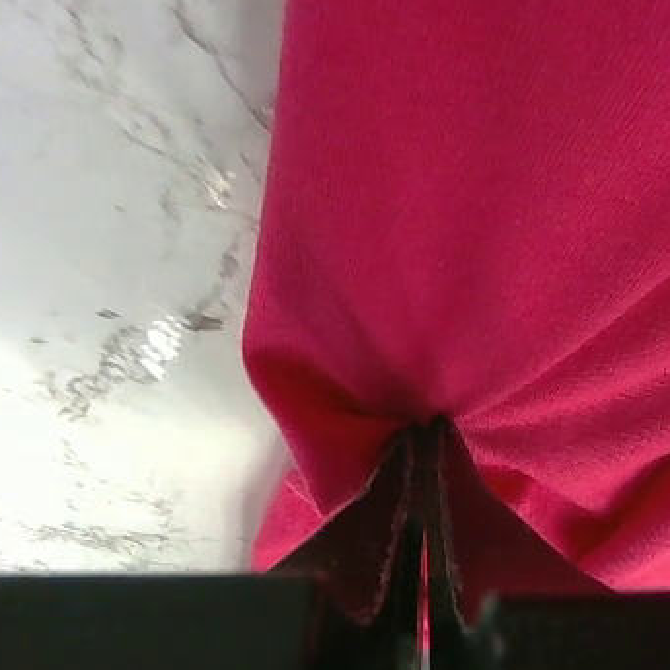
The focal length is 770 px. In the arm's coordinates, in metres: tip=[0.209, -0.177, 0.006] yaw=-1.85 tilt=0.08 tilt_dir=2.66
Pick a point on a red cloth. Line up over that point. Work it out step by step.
Red cloth: pixel (659, 182)
Spot straight below the gripper: (425, 432)
Offset right in the image ≈ 0.029 m
Offset up in the image ≈ 0.071 m
Image right, in the arm's axes = (cos(yaw), sin(yaw)) = (cos(-1.85), sin(-1.85)) = (-0.276, -0.961)
Image up, in the arm's axes = (-sin(yaw), cos(yaw)) = (0.961, -0.276)
Move = offset right * image right + offset up * image up = 0.029 * (-0.276, -0.961) + 0.071 * (0.961, -0.276) = (0.060, -0.047) m
Goal = tip + move = (0.209, -0.177) + (0.060, -0.047) = (0.269, -0.224) m
Distance to move = sqrt(0.060^2 + (-0.047)^2) = 0.076 m
Already lined up (within 0.02 m)? 0.076 >= 0.02, so no
